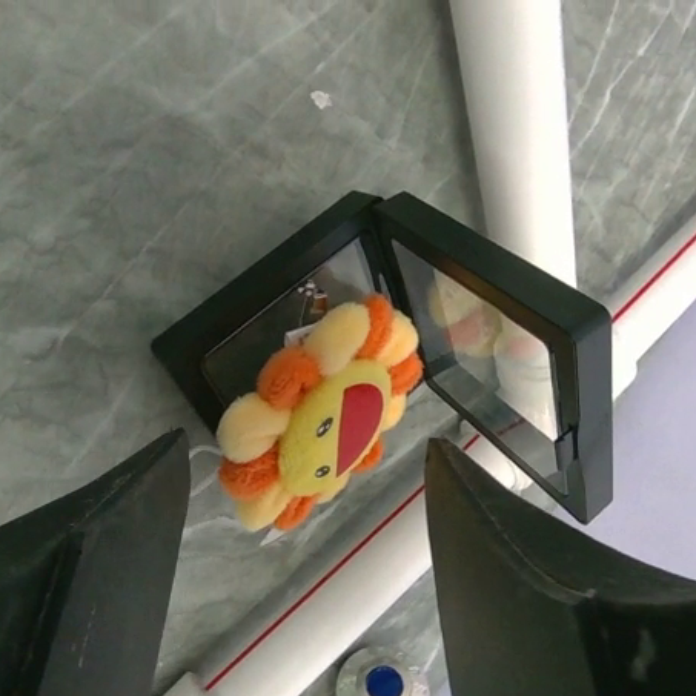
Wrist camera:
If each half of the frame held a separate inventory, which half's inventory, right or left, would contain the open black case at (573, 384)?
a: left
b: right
b
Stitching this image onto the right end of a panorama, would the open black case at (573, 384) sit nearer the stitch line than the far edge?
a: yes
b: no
b
